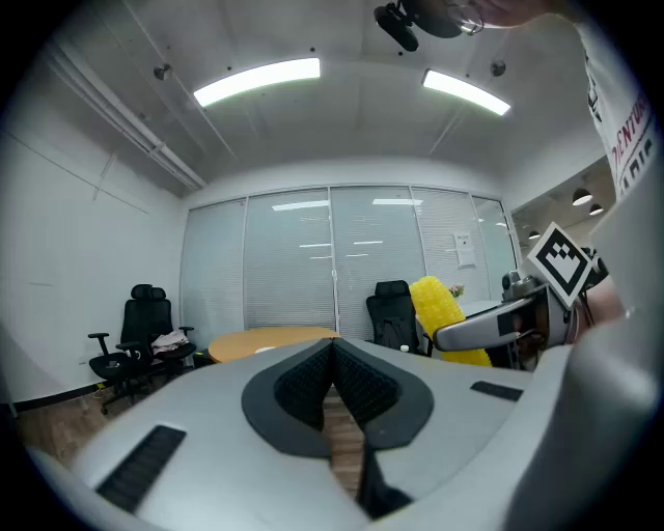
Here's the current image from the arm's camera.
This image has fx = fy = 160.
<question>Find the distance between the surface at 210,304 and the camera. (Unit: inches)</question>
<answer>Roughly 64.3 inches.</answer>
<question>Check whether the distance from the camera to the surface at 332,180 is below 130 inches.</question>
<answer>yes</answer>
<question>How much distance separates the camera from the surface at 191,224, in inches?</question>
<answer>I'd say 71.2 inches.</answer>
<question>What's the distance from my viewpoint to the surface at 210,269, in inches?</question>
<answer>About 66.9 inches from the camera.</answer>
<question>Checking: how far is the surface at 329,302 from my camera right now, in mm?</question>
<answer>Close to 1612 millimeters.</answer>
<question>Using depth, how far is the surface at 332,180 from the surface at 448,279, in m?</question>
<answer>That's roughly 1.875 meters.</answer>
